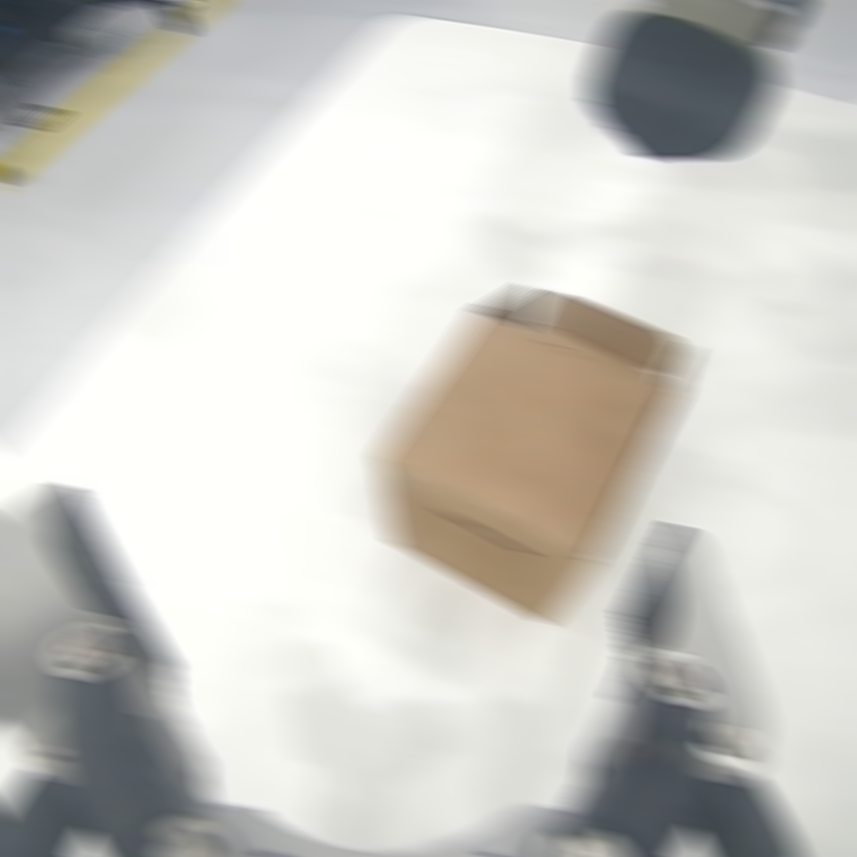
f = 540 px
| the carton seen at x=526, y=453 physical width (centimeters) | 8.1 |
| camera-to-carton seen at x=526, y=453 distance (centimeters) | 18.9 |
